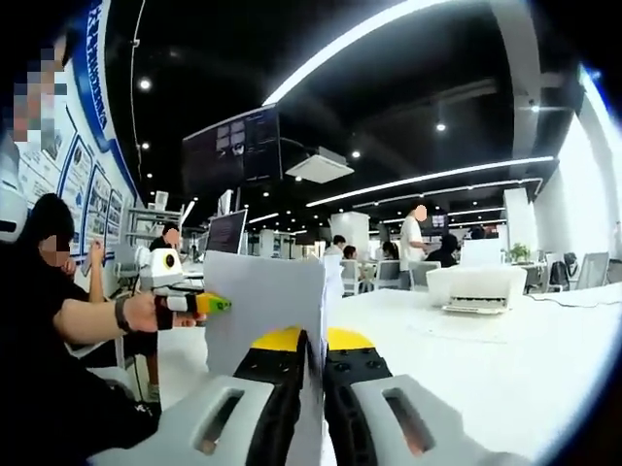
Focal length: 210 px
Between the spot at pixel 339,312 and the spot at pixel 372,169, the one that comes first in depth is the spot at pixel 339,312.
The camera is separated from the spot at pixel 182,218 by 3.96m.
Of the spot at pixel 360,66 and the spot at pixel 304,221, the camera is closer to the spot at pixel 360,66.
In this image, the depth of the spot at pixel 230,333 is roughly 0.25m.
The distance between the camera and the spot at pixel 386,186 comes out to 4.43m.
